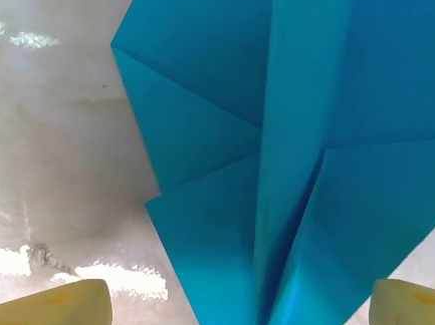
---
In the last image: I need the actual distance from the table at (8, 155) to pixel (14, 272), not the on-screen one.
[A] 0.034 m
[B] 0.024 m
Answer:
A
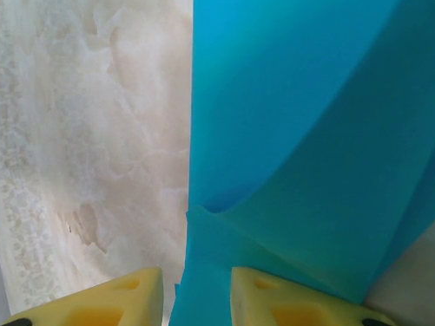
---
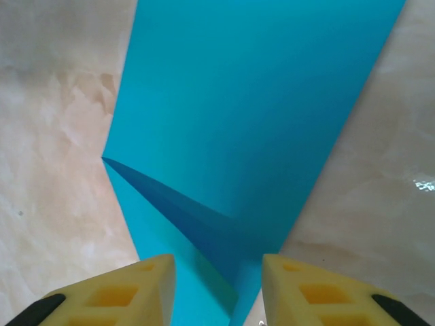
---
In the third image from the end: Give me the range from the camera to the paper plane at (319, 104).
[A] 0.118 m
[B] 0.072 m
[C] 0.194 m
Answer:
A
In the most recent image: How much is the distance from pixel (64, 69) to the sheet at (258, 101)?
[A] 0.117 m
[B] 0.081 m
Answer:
A
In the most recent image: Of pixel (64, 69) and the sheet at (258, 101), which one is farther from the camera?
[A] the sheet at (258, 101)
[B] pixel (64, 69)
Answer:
B
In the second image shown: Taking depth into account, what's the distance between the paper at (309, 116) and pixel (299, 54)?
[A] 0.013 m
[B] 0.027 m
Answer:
A
